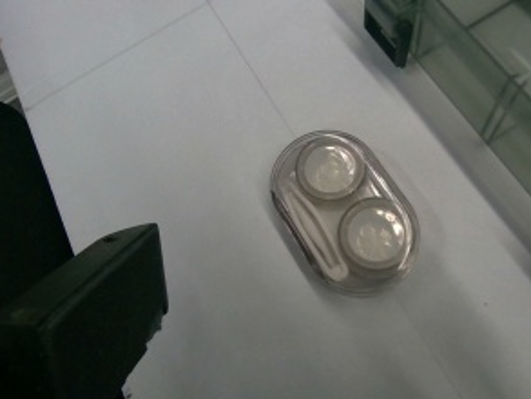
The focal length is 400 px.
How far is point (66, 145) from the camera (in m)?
0.186
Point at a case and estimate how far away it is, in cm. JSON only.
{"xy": [343, 213], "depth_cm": 13.9}
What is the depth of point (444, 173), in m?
0.156
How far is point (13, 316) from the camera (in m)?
0.054
